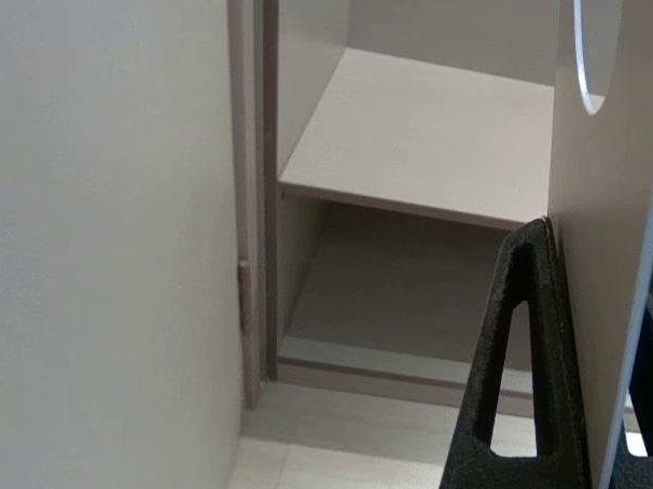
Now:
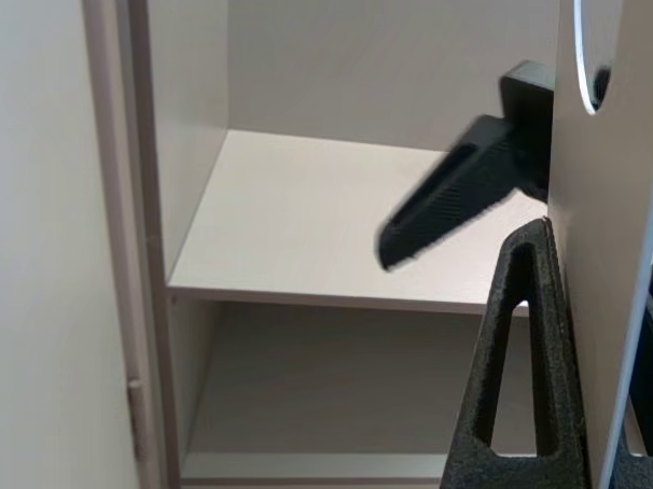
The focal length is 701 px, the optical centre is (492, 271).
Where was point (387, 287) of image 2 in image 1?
[477, 204]
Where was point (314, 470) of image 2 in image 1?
[393, 367]
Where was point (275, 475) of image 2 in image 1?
[359, 367]
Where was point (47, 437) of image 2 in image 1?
[172, 286]
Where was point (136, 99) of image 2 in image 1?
[264, 8]
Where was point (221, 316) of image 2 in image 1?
[326, 221]
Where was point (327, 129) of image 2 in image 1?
[436, 54]
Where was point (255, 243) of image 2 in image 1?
[359, 153]
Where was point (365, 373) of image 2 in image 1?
[450, 288]
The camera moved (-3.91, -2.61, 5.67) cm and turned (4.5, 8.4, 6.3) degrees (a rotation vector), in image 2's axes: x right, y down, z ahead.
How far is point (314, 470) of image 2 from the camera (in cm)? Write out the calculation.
In image 1: (393, 367)
Lens distortion: small
With the camera's turn undone = (393, 367) rotated by (-4.5, -8.4, -6.3) degrees = (298, 444)
Shift in y = 444 − 470 = -26 px
Pixels from centre = 444 − 271 = 173 px
Depth = (focal length × move down − pixels from centre × move ahead) ÷ shift = (701 × (-2.61) − 173 × 5.67) ÷ (-26) = (-1829.61 − 980.91) ÷ (-26) = -2810.52 ÷ (-26) = 108.1 cm
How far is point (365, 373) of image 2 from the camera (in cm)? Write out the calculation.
In image 1: (450, 288)
Lens distortion: small
With the camera's turn undone = (450, 288) rotated by (-4.5, -8.4, -6.3) degrees = (350, 355)
Shift in y = 355 − 373 = -18 px
Pixels from centre = 355 − 271 = 84 px
Depth = (focal length × move down − pixels from centre × move ahead) ÷ shift = (701 × (-2.61) − 84 × 5.67) ÷ (-18) = (-1829.61 − 476.28) ÷ (-18) = -2305.89 ÷ (-18) = 128.1 cm
